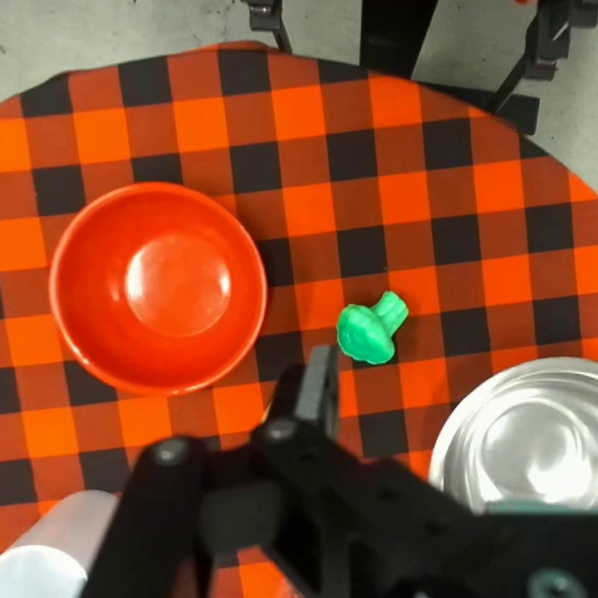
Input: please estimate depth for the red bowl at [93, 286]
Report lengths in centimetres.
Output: 48
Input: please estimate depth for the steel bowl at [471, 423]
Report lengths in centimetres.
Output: 48
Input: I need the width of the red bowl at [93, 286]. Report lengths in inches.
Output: 6
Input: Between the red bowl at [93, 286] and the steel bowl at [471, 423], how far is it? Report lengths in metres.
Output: 0.32
